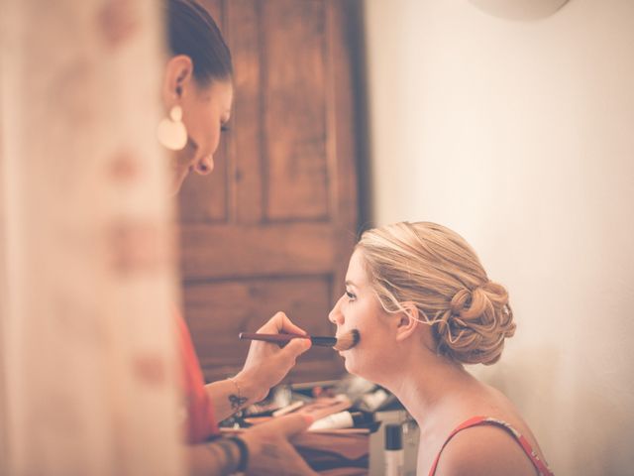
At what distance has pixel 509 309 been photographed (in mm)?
1018

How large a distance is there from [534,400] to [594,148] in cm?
51

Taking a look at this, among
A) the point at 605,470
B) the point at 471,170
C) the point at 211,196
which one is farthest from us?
the point at 211,196

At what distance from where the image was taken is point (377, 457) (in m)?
1.17

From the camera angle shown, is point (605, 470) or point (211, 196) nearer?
point (605, 470)

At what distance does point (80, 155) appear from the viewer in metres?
0.41

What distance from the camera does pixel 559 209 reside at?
1047mm

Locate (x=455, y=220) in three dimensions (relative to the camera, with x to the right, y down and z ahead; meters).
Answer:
(0.33, -0.04, 1.33)

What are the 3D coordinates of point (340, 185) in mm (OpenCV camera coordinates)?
(77, -173, 1853)

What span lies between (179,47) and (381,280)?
54 cm

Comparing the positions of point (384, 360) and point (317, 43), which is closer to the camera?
point (384, 360)

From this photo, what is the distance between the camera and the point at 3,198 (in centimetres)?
41

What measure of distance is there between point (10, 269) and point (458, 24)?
1181 millimetres

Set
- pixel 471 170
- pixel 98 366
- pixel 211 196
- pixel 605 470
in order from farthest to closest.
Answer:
pixel 211 196 > pixel 471 170 > pixel 605 470 > pixel 98 366

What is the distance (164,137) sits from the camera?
2.14 feet

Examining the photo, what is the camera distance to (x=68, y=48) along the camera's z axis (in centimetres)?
41

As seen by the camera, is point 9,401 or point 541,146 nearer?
point 9,401

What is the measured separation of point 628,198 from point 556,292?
0.78 ft

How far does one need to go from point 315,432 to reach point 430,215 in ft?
2.09

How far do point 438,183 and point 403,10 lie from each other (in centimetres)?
54

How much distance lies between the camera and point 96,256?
40 centimetres

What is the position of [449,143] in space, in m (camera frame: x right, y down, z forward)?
(0.32, -0.23, 1.36)

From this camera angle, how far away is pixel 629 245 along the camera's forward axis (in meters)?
0.90
